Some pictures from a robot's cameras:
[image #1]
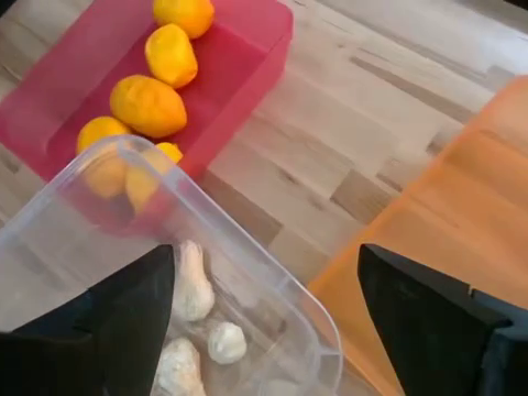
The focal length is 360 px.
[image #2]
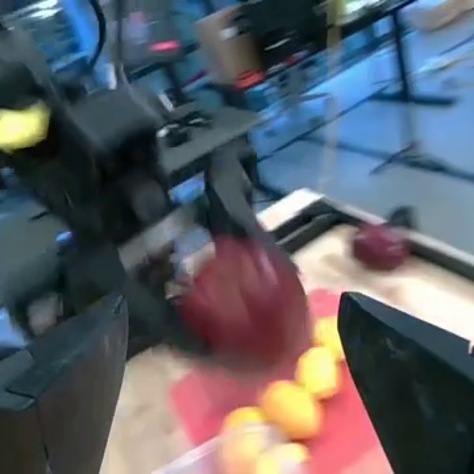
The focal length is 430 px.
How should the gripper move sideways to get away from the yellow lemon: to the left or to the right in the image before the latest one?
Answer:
right
